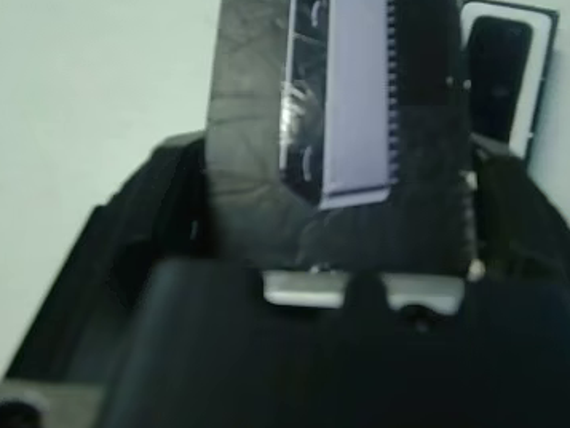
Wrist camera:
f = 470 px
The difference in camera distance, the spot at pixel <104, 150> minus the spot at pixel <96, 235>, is 7 inches.
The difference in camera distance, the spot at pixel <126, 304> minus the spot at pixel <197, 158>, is -1 inch.
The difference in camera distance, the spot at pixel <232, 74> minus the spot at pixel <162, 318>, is 2 inches.
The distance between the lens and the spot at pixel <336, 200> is 4 inches.
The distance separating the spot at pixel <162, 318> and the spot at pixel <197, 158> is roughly 2 inches.
